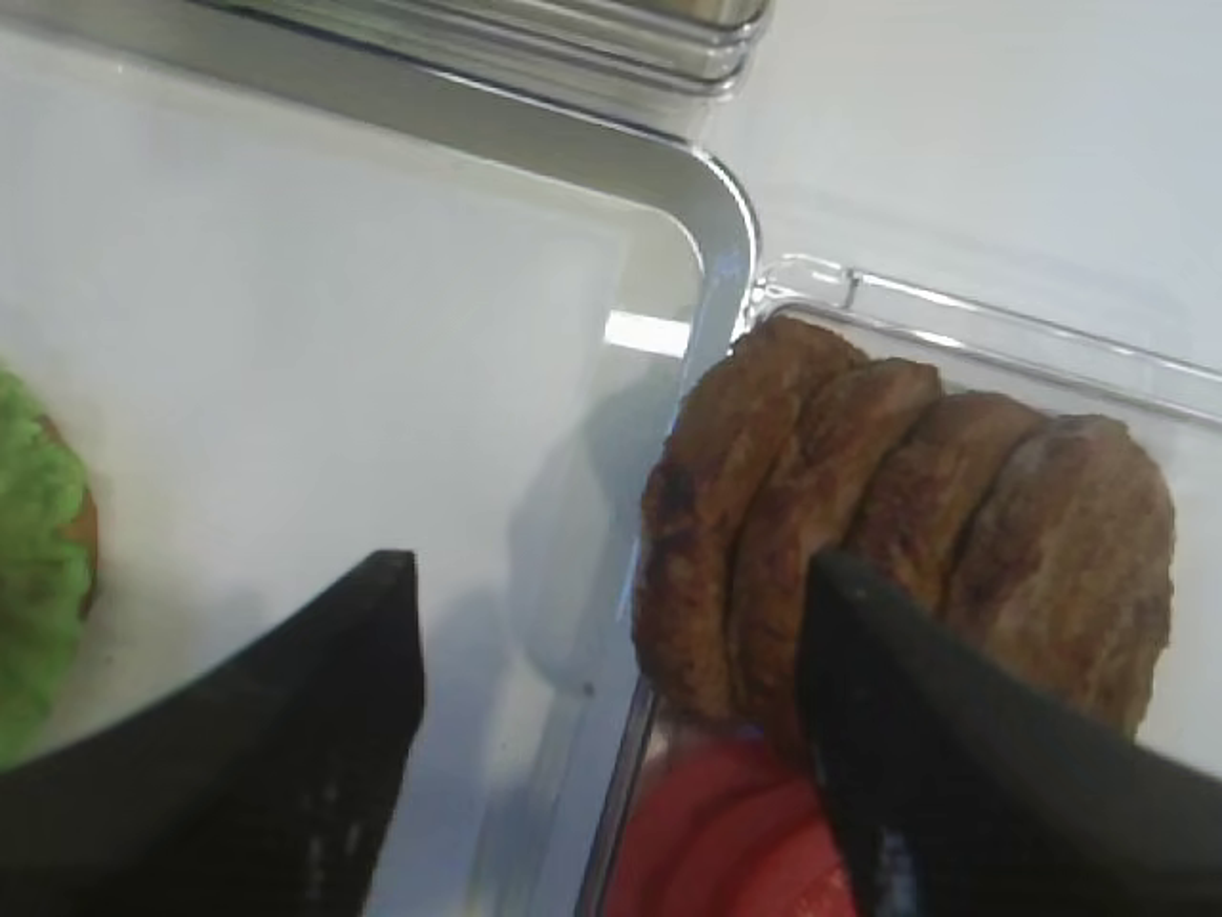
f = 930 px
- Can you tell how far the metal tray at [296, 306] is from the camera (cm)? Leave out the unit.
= 24.0
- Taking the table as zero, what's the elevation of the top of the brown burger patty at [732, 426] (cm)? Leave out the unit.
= 6.4
